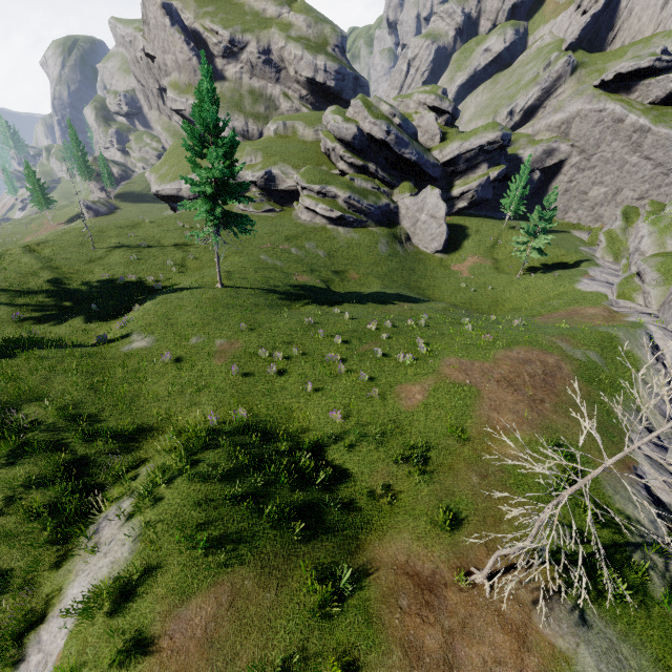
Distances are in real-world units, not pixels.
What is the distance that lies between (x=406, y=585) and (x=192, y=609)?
18.6 ft

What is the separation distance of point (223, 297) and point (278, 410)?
1328cm

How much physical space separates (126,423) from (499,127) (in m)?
59.9

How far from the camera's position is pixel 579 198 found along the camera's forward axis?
5738cm

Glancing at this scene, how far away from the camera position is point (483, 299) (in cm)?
4078

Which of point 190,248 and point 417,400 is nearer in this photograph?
point 417,400

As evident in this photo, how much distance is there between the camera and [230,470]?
12.2 m

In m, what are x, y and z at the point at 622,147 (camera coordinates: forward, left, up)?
(50.69, -43.16, 28.43)

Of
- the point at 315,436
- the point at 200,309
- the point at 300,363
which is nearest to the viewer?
the point at 315,436

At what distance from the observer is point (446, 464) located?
14297mm

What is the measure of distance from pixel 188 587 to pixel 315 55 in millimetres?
75797

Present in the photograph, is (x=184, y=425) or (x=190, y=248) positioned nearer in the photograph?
(x=184, y=425)

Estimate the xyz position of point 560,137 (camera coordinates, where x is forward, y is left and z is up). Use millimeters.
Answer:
(56594, -37759, 33514)

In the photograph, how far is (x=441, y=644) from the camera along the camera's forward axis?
8328 mm

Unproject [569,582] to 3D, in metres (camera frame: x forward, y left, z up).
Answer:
(9.74, -6.77, -7.14)

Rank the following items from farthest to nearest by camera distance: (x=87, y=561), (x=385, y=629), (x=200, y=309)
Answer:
(x=200, y=309) > (x=87, y=561) > (x=385, y=629)

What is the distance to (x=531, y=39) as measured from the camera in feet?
244

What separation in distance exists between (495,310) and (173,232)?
127ft

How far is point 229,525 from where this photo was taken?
33.5 ft

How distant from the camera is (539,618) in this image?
8.91m

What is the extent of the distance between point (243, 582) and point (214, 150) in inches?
924

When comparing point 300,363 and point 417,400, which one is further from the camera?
point 300,363

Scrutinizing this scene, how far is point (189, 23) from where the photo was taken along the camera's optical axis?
60.9m
